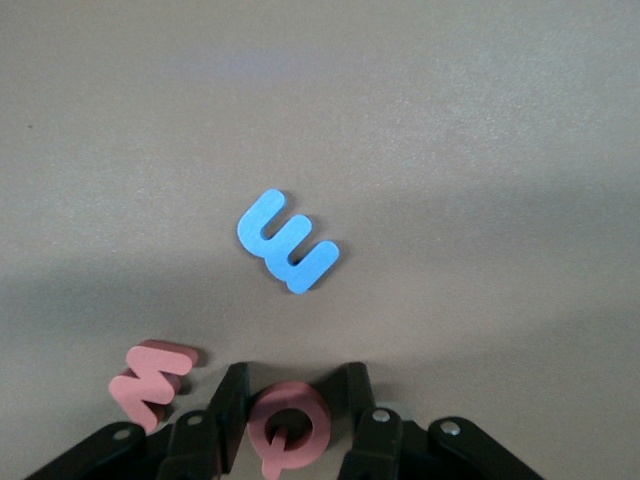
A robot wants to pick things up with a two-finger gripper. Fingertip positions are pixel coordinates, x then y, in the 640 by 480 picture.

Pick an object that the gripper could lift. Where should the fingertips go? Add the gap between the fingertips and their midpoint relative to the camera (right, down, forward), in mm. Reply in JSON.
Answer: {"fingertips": [[246, 283], [329, 196]], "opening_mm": 47, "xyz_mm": [-13, 0, 149]}

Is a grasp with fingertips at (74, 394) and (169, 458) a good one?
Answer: No

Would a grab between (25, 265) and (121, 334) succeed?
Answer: No

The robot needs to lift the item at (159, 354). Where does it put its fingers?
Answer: [[104, 343], [203, 404]]

